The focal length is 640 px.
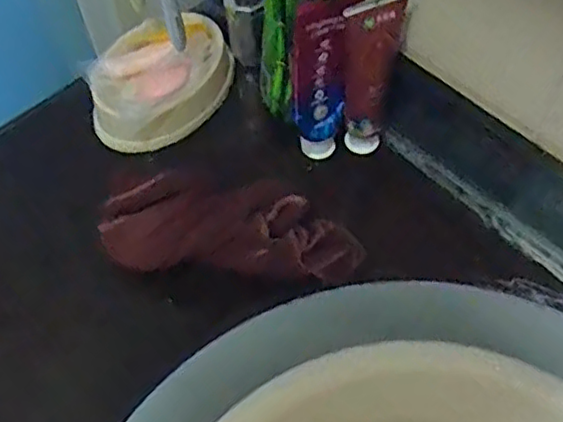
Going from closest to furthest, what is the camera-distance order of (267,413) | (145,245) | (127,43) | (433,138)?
1. (267,413)
2. (145,245)
3. (433,138)
4. (127,43)

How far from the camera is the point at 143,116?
56.2cm

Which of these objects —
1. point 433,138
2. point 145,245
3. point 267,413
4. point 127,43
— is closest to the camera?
point 267,413

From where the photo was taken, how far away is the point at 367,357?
0.424m

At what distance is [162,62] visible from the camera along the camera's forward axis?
1.861 feet

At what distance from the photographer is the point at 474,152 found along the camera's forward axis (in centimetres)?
52.6

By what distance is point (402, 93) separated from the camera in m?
0.533

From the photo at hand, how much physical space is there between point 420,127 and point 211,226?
0.660 ft

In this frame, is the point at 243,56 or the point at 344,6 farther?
the point at 243,56

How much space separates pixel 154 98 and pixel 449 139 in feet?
0.842

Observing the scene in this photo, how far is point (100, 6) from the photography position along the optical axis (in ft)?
2.908

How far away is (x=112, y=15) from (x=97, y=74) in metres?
0.386

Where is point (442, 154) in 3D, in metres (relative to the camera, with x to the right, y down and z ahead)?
(0.137, -0.048, 0.546)

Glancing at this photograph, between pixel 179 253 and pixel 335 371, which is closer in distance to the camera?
pixel 335 371

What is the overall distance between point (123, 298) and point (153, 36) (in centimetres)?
35.5

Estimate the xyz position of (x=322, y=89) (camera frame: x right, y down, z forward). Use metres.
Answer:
(0.033, -0.098, 0.521)

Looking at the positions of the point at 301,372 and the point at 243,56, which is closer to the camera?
the point at 301,372

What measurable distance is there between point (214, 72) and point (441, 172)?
21.9 centimetres

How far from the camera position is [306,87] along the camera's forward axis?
502 millimetres

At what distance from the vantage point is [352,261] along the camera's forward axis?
19.86 inches

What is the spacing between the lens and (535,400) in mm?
433

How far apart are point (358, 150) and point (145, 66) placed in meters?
0.202

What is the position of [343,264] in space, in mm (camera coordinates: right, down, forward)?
(48, 41, 499)
